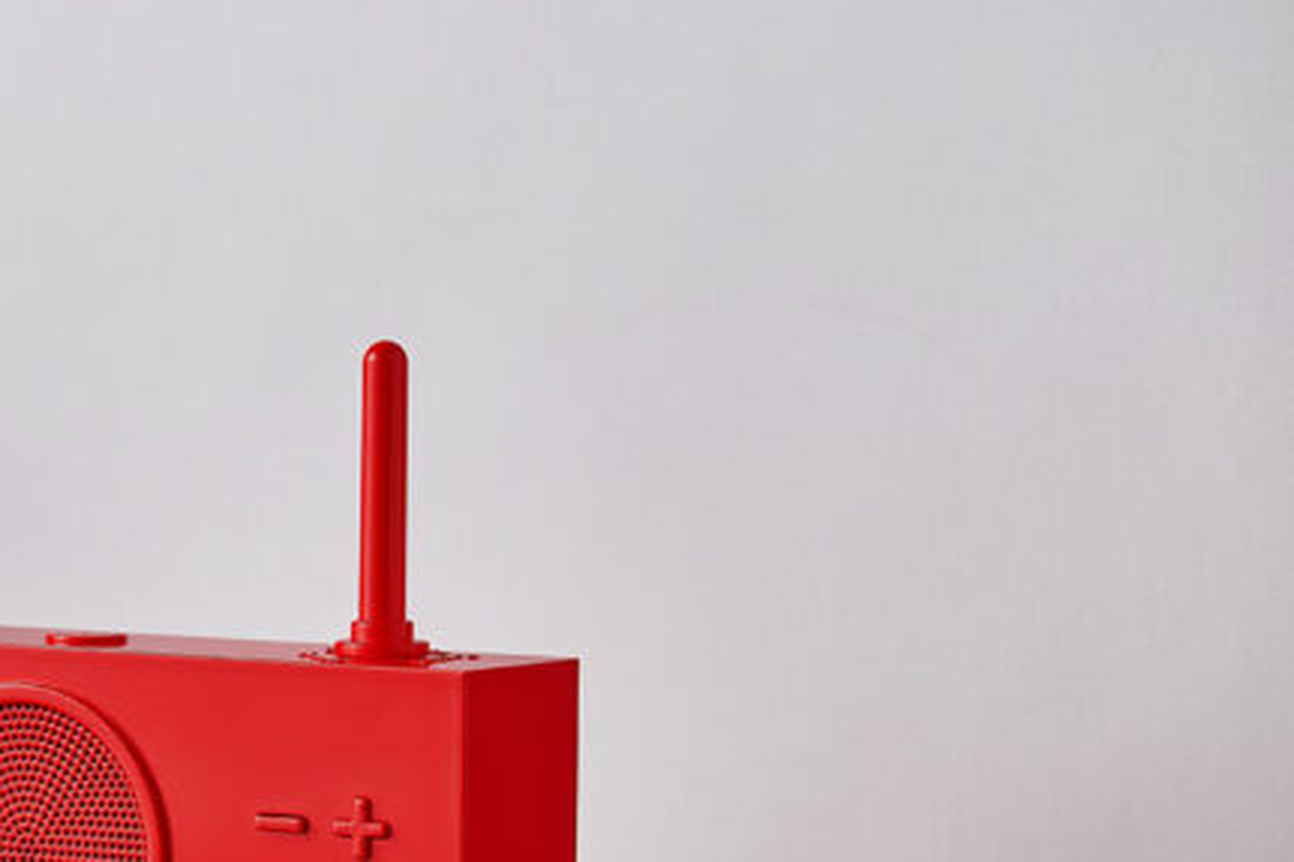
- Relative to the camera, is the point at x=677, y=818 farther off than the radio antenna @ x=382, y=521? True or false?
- true
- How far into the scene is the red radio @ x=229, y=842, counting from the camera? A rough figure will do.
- Around 91 cm.
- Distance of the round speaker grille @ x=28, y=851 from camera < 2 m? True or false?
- true
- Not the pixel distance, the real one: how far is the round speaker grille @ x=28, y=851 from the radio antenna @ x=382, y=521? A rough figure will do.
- They're about 9 cm apart.
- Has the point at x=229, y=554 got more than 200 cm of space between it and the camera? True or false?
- false
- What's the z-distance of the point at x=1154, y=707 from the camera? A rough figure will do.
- I'd estimate 100 cm.
